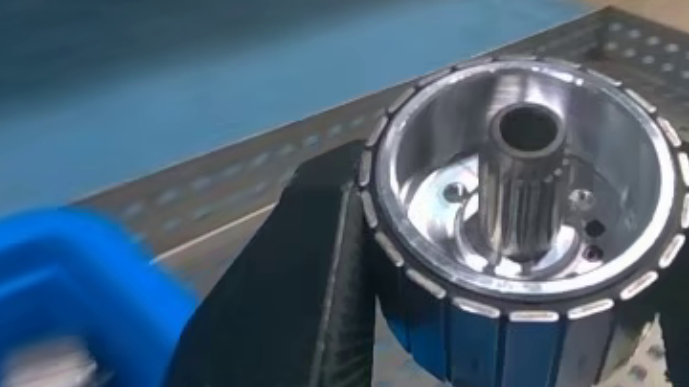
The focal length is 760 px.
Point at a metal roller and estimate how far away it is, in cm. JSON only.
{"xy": [525, 184], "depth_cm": 8.2}
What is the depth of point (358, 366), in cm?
7.6
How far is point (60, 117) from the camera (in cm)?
39.4
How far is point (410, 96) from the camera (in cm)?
9.5
